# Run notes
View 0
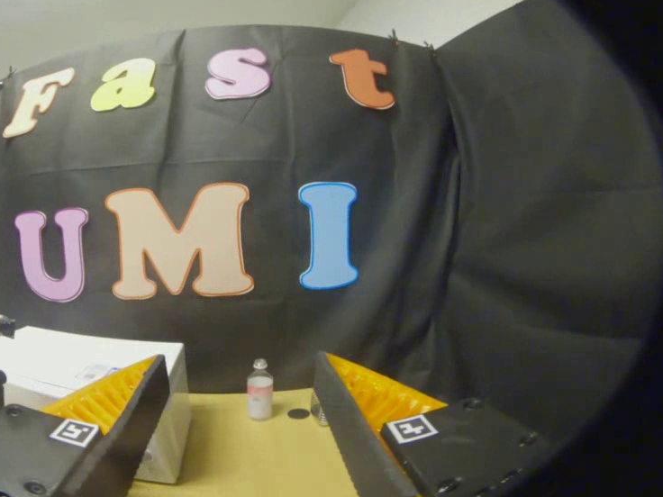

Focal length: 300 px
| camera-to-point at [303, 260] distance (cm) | 68 |
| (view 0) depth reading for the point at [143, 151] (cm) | 57 |
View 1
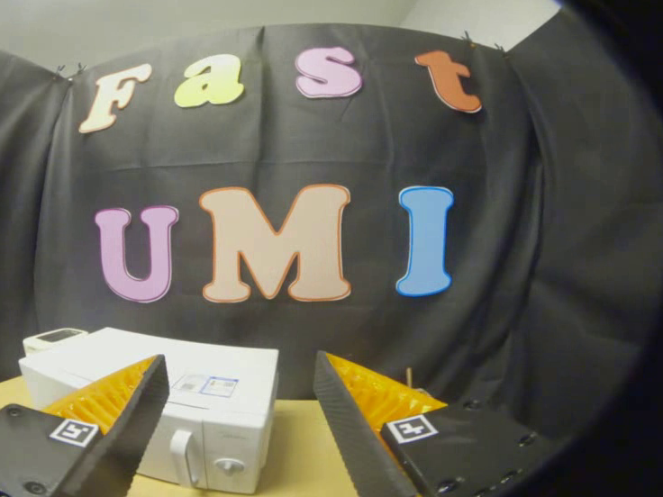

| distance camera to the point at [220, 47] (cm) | 67 |
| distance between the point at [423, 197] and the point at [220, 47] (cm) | 81 |
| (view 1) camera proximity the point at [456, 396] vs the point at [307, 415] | point at [307, 415] |
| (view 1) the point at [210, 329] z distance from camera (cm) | 62 |
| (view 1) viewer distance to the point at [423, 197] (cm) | 67 |
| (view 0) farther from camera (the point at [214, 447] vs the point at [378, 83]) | point at [378, 83] |
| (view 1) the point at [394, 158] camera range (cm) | 67 |
